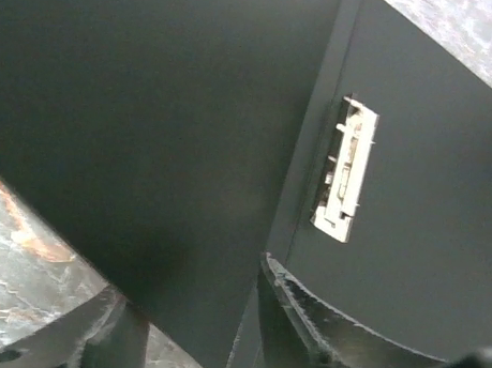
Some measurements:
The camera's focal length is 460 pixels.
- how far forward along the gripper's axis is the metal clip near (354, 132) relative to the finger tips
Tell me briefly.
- About 15.4 centimeters.
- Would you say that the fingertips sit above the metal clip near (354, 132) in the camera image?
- No.
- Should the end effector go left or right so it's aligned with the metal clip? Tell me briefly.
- I'm going with right.
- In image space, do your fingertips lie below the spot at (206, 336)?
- No.
